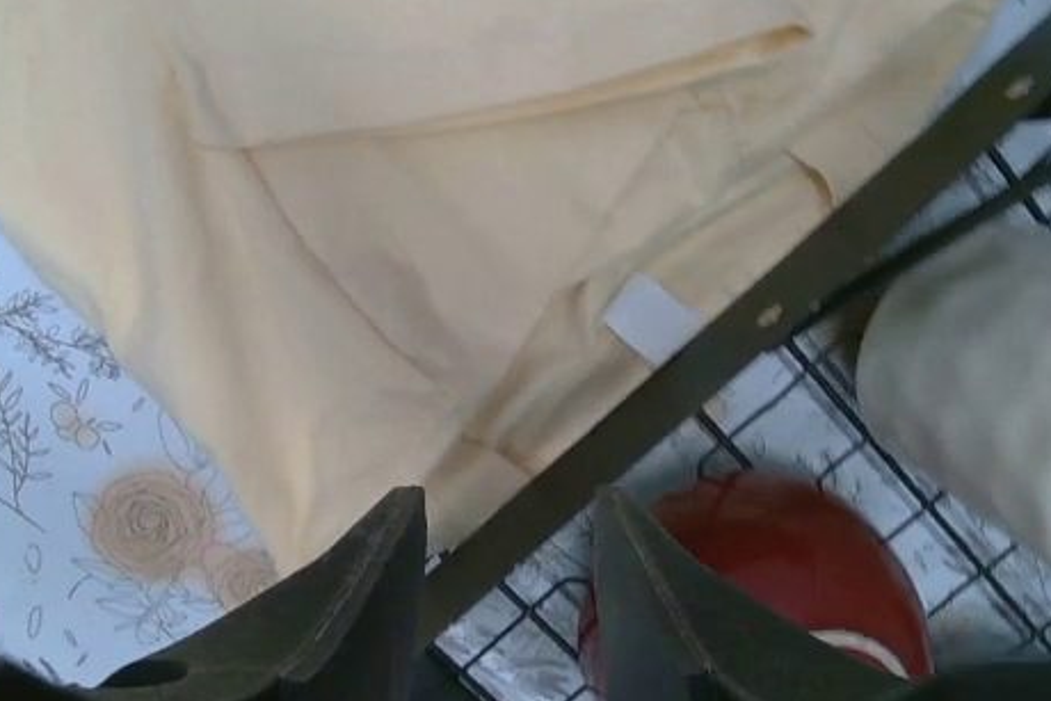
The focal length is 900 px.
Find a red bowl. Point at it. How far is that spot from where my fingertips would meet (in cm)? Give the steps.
Where the fingertips would meet: at (508, 507), depth ≈ 14.9 cm
Red bowl: at (787, 542), depth ≈ 27.8 cm
Ahead = object depth - fingertip depth = 27.8 - 14.9 = 12.9 cm
Right of the fingertips ≈ 8.5 cm
Down from the fingertips ≈ 2.8 cm
Total distance = √(ahead² + right² + down²) = √(12.9² + 8.5² + 2.8²) = 15.7 cm
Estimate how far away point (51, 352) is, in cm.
30.1
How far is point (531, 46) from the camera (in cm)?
27.9
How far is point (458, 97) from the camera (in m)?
0.283
